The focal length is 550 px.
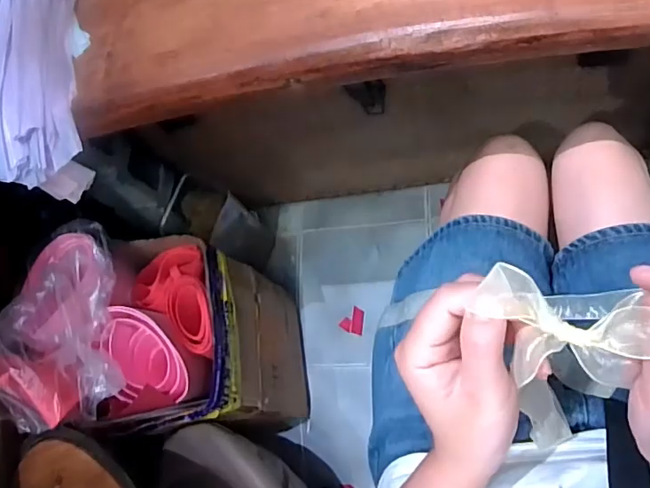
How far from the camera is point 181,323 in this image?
962 mm

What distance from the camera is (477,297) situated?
251 mm

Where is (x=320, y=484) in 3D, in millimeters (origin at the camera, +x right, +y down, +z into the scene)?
(-48, 480, 1052)

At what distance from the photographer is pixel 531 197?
22.23 inches

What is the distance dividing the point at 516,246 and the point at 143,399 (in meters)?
0.648

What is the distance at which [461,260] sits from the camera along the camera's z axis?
1.755ft

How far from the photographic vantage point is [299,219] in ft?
4.243

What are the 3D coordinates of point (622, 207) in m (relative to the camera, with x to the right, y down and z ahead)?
(0.303, -0.035, 0.504)

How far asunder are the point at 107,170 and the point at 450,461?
3.447 ft

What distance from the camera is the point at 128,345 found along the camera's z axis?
1.007m

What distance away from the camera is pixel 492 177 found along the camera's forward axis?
0.564 meters

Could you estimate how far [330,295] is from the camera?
1.202m

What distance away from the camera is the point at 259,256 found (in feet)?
4.251

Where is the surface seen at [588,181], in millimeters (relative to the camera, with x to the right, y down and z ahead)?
(273, -64, 523)
